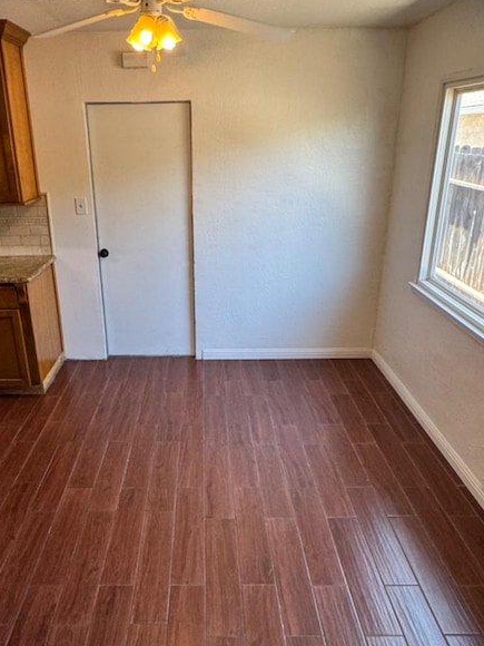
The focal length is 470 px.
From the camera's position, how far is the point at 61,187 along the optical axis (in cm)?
343

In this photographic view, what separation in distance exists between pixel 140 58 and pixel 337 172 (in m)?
1.61

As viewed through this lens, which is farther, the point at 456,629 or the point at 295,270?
the point at 295,270

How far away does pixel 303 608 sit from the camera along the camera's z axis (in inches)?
75.4

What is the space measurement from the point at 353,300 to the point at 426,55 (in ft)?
5.75

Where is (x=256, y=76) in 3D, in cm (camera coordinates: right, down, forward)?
(9, -173, 329)

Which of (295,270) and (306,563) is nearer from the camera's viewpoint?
(306,563)

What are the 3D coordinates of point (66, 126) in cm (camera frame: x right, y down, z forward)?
(-128, -143, 329)

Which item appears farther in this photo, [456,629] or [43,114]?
[43,114]

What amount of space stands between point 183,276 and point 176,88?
54.5 inches

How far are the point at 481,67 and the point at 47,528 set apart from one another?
10.2 feet

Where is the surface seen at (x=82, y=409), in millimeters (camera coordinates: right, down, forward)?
(-1118, 600, 3235)

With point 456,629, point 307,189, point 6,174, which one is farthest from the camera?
point 307,189

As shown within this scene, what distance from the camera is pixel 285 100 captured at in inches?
133

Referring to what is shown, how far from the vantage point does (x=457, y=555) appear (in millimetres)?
2199

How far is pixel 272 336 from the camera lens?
3.99 meters

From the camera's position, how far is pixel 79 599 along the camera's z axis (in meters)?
1.89

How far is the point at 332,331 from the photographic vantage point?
13.2 ft

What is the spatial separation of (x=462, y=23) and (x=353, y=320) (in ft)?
6.93

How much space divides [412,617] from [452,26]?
2927 mm

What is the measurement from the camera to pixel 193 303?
387 cm

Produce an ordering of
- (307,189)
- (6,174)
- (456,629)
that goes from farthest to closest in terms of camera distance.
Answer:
(307,189) > (6,174) > (456,629)

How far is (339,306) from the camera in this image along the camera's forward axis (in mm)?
3936
